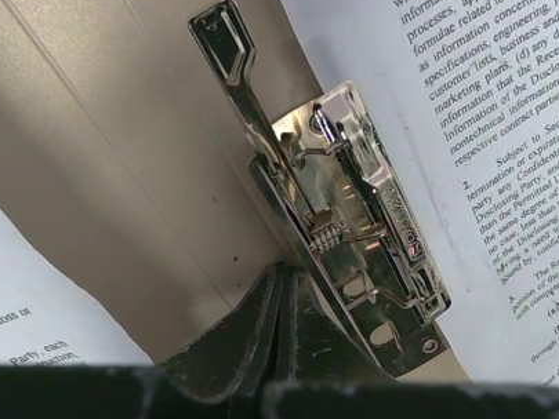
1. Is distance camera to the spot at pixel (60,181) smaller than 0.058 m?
Nope
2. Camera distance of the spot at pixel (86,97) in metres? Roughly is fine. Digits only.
0.12
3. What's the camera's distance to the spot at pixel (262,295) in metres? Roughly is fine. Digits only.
0.12
